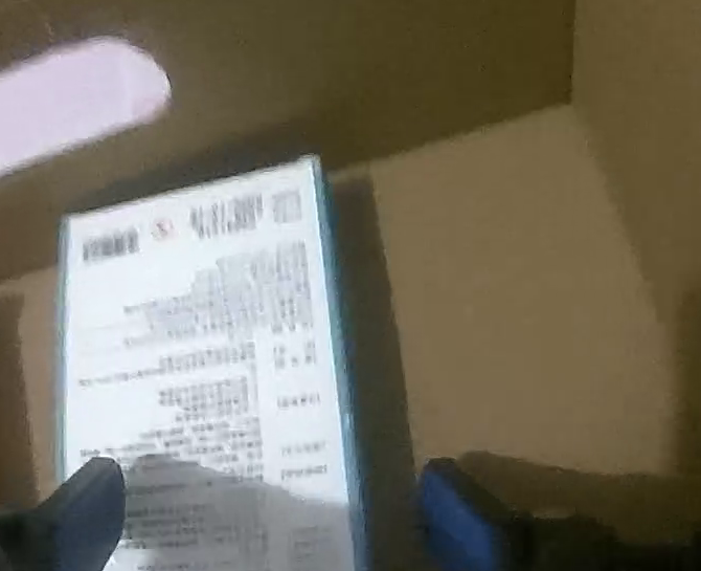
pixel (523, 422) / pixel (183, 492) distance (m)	0.07
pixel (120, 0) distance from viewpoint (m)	0.12
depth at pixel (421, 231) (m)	0.17
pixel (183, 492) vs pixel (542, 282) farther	pixel (542, 282)
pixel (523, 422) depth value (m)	0.15
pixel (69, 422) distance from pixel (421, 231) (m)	0.09
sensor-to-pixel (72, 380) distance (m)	0.15
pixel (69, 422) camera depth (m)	0.15
